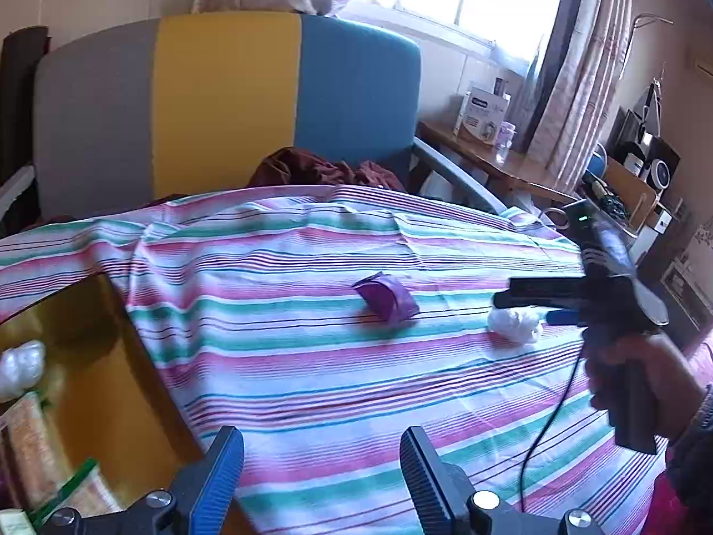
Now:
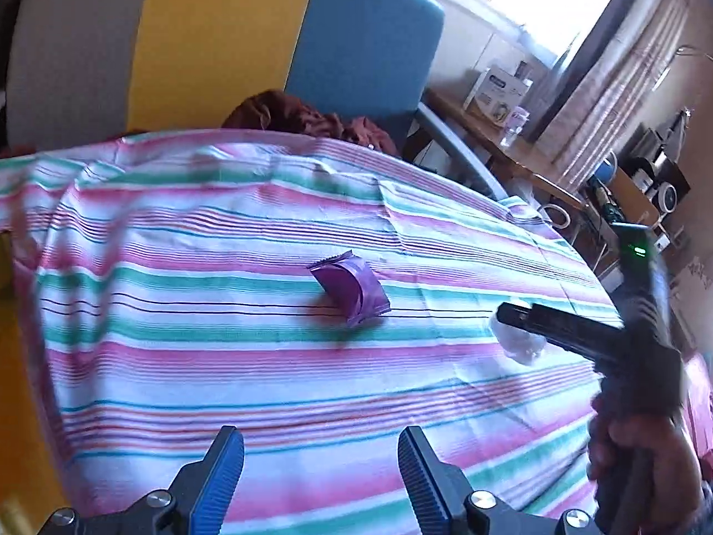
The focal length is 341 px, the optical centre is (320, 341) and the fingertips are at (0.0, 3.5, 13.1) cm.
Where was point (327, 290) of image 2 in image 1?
[368, 303]
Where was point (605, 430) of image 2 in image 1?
[596, 359]
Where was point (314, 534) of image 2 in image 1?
[389, 482]
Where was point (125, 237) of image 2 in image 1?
[200, 278]
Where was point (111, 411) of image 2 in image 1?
[216, 401]
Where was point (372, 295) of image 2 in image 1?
[404, 302]
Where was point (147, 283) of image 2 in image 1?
[226, 310]
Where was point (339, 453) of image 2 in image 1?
[399, 419]
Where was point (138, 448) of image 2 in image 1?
[242, 426]
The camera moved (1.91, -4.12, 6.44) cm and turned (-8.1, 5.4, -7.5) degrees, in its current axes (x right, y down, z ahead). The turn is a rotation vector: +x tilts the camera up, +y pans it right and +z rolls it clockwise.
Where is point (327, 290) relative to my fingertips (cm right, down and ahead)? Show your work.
Same point in image 1: (368, 303)
Lens distortion: small
Corrected for the turn = (368, 303) rotated by (8.1, -5.4, 7.5) degrees = (344, 258)
Disparity in y = 258 - 290 = -32 px
Pixels from centre = 258 - 341 = -83 px
Depth = (focal length * move down - pixels from centre * move ahead) / disparity = (341 * (-4.12) - (-83) * 6.44) / (-32) = (-1404.92 - (-534.52)) / (-32) = -870.4 / (-32) = 27.2 cm
Right of the camera = (x - centre x) * depth / focal length = (327 - 320) * 27.2 / 341 = 0.6 cm
Down from the camera = (y - centre y) * depth / focal length = (290 - 341) * 27.2 / 341 = -4.1 cm
Offset = (right, down, depth) - fingertips = (0.6, -4.1, 27.2) - (0.0, 3.5, 13.1) = (0.6, -7.6, 14.1) cm
If I closed now, would that point be between the fingertips? no
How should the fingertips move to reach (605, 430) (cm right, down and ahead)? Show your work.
Same point in image 1: (596, 359)
Lens distortion: too large to triangulate
Depth ≈ 16.9 cm
Right of the camera ≈ 19.7 cm
Down from the camera ≈ 6.2 cm
Offset = (right, down, depth) - fingertips = (19.7, 6.2, 16.9) - (0.0, 3.5, 13.1) = (19.7, 2.7, 3.8) cm
If I closed now, would that point be between the fingertips? no
